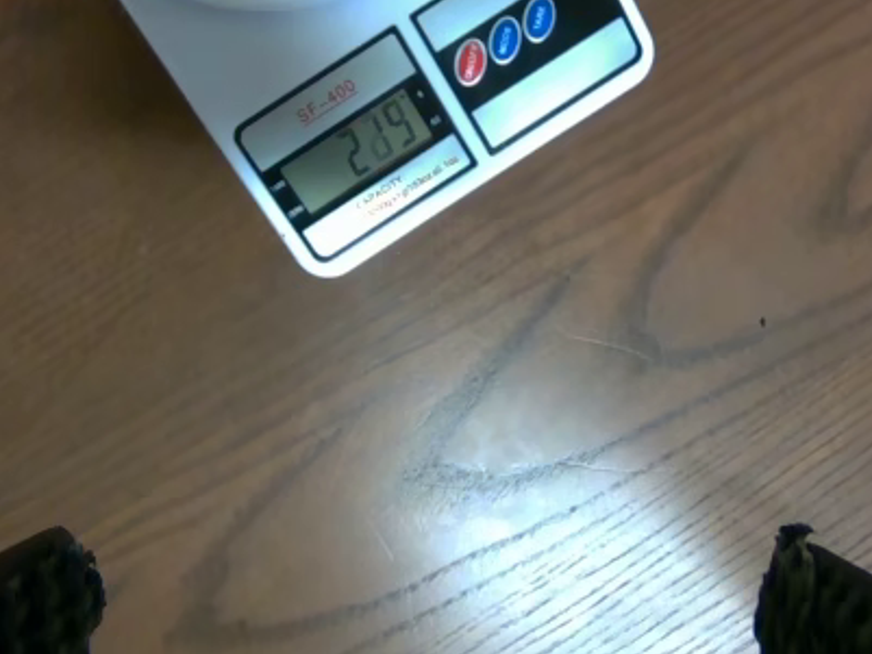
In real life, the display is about 2 inches long.
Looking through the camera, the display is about 10 inches away.
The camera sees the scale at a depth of 10 inches.
